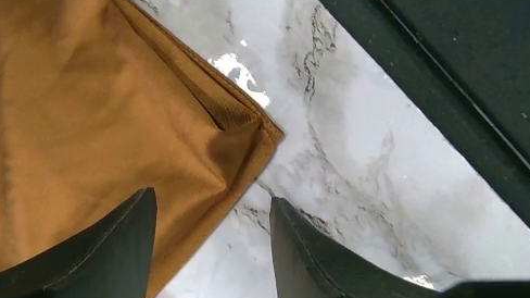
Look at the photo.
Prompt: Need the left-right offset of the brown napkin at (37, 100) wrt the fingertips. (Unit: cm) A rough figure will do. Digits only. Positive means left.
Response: +11

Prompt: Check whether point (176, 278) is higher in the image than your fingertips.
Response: no

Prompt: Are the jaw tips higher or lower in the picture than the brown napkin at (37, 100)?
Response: lower

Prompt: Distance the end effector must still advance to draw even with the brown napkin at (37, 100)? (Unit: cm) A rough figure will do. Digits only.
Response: 10

